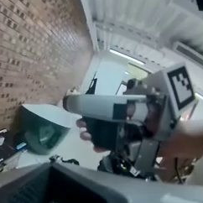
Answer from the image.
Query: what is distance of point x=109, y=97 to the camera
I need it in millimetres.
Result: Approximately 150 millimetres.
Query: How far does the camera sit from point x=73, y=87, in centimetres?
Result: That's 399.1 centimetres.
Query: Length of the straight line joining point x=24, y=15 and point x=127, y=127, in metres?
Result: That's roughly 1.218 metres.
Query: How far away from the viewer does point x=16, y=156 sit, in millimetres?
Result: I'd estimate 900 millimetres.
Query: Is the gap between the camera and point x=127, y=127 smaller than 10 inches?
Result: yes
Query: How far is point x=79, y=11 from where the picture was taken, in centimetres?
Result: I'd say 195.6 centimetres.
